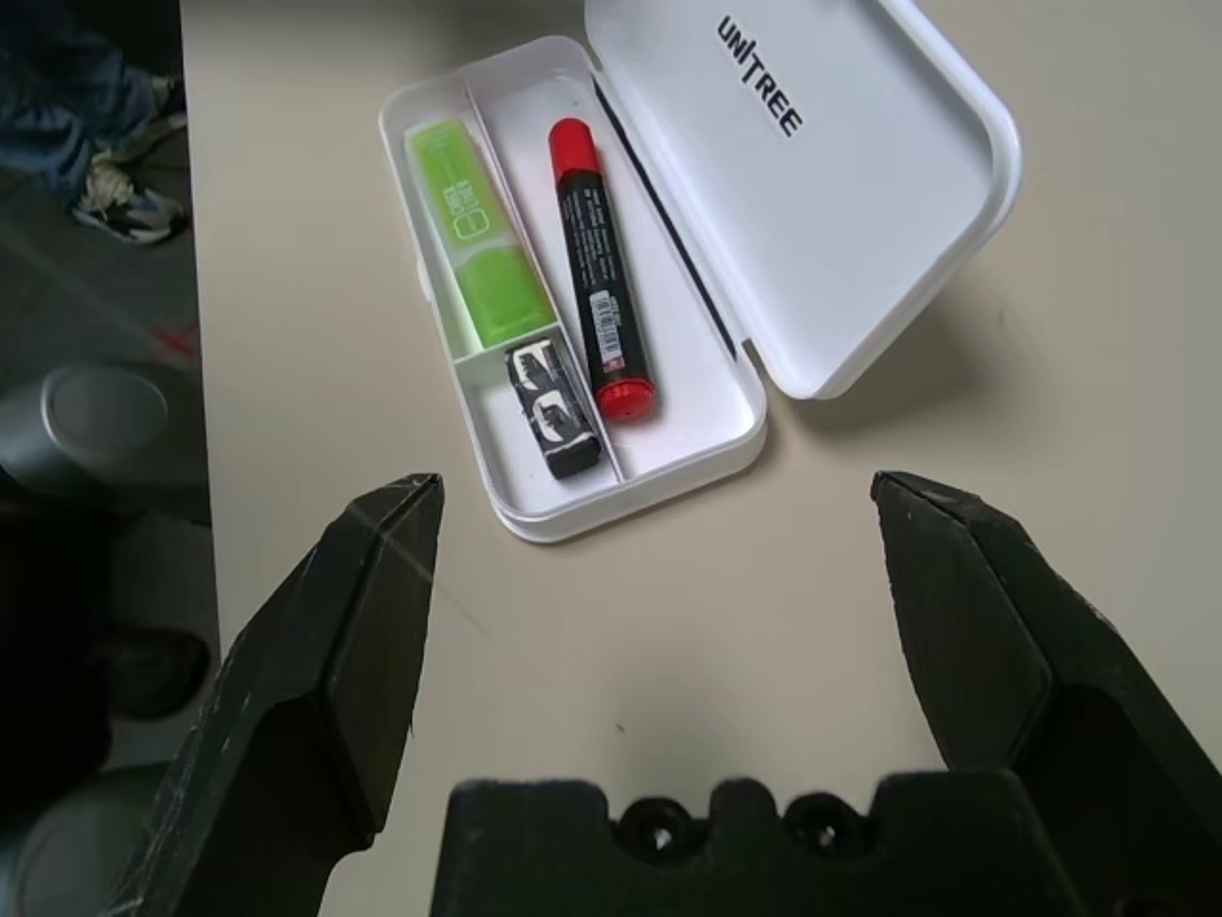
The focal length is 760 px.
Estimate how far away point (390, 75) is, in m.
0.32
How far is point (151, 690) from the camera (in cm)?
90.1
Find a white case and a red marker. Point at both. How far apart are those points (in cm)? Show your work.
White case: at (682, 444), depth ≈ 22.6 cm
Red marker: at (604, 287), depth ≈ 23.9 cm
Difference across the image ≈ 5.5 cm
Depth difference = 23.9 - 22.6 = 1.3 cm
Straight-line distance = √(difference across the image² + depth difference²) = √(5.5² + 1.3²) = 5.7 cm
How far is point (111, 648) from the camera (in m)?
0.40
